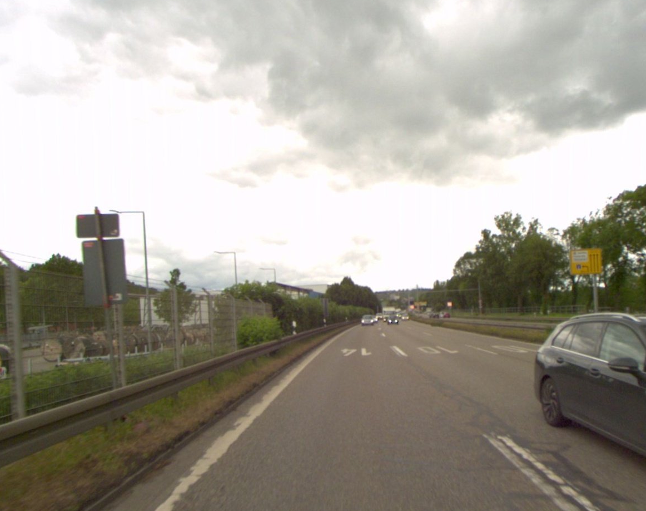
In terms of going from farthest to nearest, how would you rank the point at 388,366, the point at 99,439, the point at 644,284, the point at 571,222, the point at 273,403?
the point at 571,222 > the point at 644,284 > the point at 388,366 > the point at 273,403 > the point at 99,439

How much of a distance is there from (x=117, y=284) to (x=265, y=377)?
18.9 feet

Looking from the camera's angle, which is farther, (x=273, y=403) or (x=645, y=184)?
(x=645, y=184)

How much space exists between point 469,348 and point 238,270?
32.4 meters

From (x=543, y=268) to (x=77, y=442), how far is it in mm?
68029

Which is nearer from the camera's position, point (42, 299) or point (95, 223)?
point (42, 299)

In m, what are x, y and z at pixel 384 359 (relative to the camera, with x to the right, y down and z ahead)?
(2.16, 3.60, 16.89)

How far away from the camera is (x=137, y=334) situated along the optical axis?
8943mm

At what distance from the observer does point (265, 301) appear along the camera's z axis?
23.0 m

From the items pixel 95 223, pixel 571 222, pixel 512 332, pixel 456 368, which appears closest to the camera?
pixel 95 223

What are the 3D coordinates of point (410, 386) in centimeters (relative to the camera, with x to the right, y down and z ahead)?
(193, 290, 1073)

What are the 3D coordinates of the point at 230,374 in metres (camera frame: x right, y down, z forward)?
(-1.91, 2.52, 10.52)

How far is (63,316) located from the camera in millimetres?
6824

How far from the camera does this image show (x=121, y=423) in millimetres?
5661

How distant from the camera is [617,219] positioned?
53.3 metres

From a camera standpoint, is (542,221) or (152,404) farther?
(542,221)

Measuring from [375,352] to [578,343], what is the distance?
1468 cm

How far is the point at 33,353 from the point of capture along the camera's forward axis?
19.9 feet

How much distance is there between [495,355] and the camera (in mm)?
17296

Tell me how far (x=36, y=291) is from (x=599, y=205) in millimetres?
67249

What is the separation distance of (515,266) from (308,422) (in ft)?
219

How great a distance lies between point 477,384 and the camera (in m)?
10.7

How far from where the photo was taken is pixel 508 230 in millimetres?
76818
